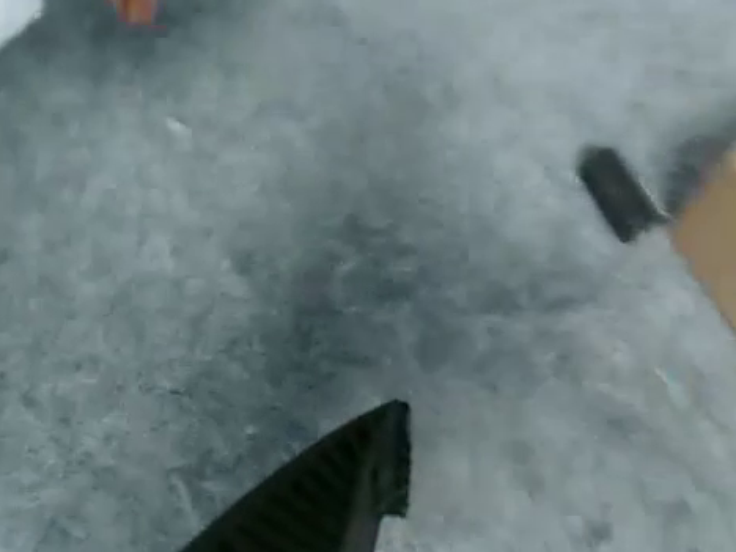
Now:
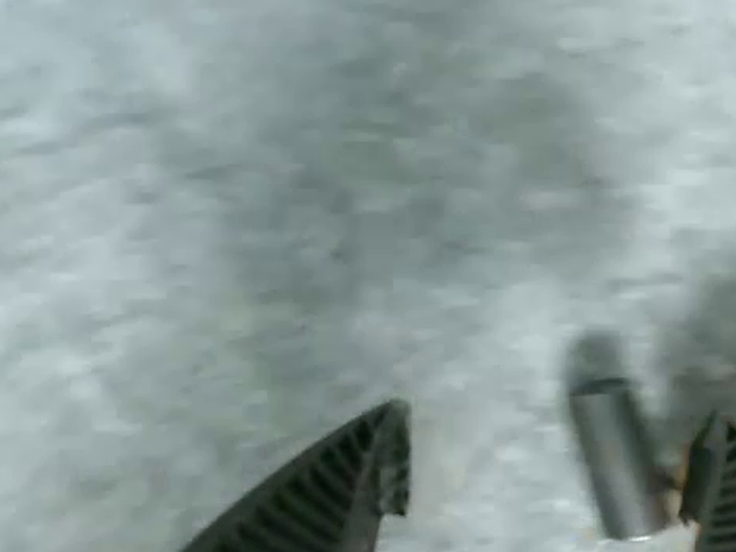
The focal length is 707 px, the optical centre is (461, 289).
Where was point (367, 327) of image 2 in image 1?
[436, 119]
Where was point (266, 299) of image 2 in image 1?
[377, 100]
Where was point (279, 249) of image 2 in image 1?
[383, 76]
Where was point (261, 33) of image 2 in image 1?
out of view
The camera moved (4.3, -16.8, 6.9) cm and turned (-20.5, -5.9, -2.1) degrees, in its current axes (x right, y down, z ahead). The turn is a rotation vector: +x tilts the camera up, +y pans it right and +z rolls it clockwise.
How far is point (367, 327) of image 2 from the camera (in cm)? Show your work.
Match in image 1: (436, 119)
Lens distortion: small
Without the rotation = (436, 119) rotated by (20.5, 5.9, 2.1) degrees = (524, -189)
Shift in y = -189 - 327 = -516 px
Pixels from centre = -189 - 289 = -478 px
Depth = (focal length * move down - pixels from centre * move ahead) / shift = (707 * (-16.8) - (-478) * 6.9) / (-516) = (-11877.6 - (-3298.2)) / (-516) = -8579.4 / (-516) = 16.6 cm
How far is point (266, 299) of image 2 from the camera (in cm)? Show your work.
Match in image 1: (377, 100)
Lens distortion: small
Without the rotation = (377, 100) rotated by (20.5, 5.9, 2.1) degrees = (456, -214)
Shift in y = -214 - 299 = -513 px
Pixels from centre = -214 - 289 = -503 px
Depth = (focal length * move down - pixels from centre * move ahead) / shift = (707 * (-16.8) - (-503) * 6.9) / (-513) = (-11877.6 - (-3470.7)) / (-513) = -8406.9 / (-513) = 16.4 cm
